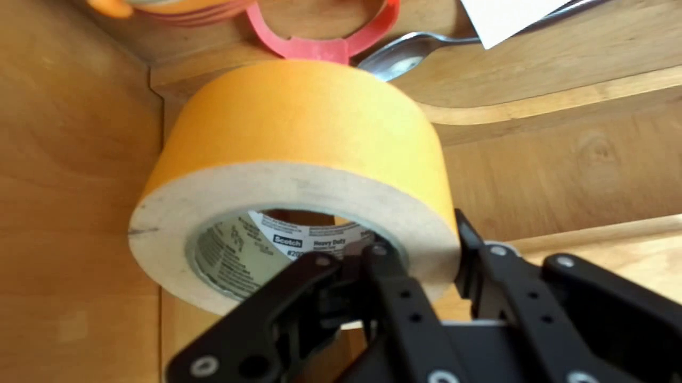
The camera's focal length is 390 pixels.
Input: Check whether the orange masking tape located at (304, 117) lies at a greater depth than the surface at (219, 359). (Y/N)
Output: Y.
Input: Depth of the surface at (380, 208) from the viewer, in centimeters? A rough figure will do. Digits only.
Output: 12
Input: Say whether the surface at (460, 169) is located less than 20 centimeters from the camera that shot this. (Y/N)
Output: N.
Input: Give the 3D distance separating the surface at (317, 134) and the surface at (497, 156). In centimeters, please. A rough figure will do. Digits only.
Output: 34
